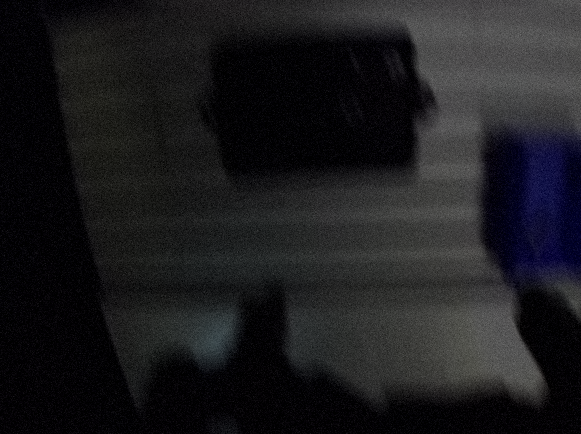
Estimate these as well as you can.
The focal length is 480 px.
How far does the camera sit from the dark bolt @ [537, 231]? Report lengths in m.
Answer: 0.516 m
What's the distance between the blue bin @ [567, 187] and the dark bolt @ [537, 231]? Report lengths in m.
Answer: 0.063 m
